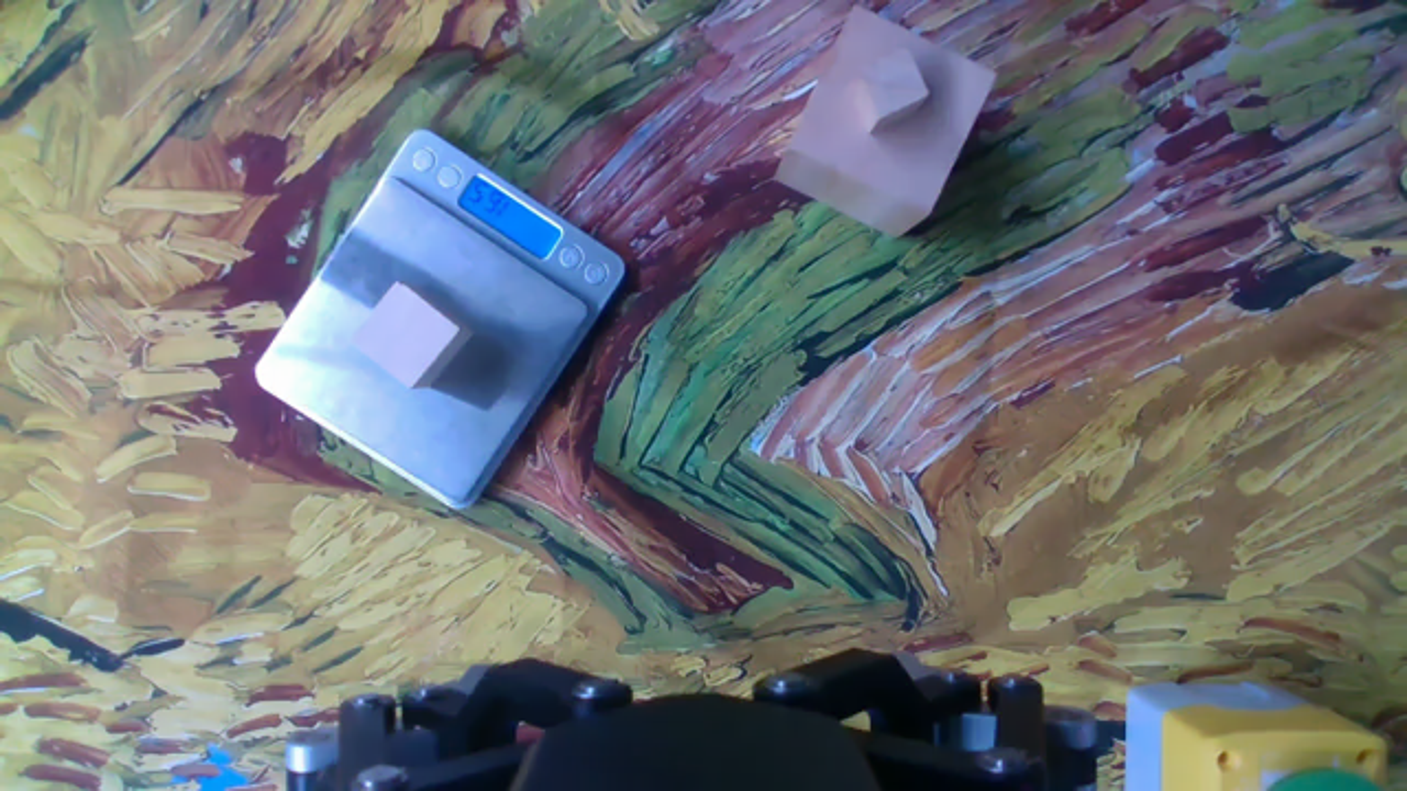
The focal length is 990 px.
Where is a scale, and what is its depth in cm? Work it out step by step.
Pixel: (462, 288)
Opposite edges: (356, 447), (524, 195)
Apparent span = √((524 − 356)² + (447 − 195)²) = 303 px
True span ≈ 12.5 cm
Depth = focal length × true span / apparent span = 990 × 12.5 / 303 = 40.8 cm
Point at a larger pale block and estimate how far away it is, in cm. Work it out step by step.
Pixel: (876, 172)
Opposite edges: (814, 91), (954, 159)
Apparent span = √((954 − 814)² + (159 − 91)²) = 156 px
True span ≈ 5.7 cm
Depth = focal length × true span / apparent span = 990 × 5.7 / 156 = 36.2 cm
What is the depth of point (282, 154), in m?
0.42
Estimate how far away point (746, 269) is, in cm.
42.3
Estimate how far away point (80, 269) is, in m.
0.42
